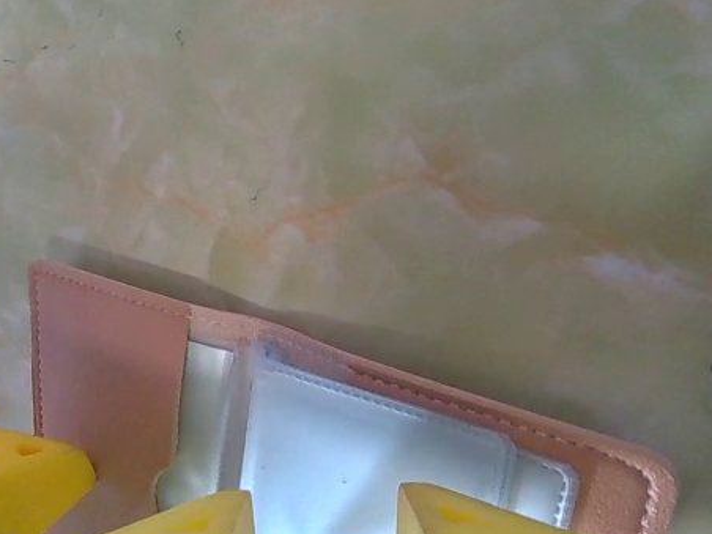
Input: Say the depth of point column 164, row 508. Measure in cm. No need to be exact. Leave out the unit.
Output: 16
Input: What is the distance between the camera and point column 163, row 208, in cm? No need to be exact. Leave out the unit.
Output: 15
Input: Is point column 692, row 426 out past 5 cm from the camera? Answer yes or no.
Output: yes
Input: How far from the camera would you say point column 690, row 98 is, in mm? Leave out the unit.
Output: 97
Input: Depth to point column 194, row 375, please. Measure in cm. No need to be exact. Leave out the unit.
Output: 15
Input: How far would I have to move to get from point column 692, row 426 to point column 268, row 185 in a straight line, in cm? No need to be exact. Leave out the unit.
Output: 9
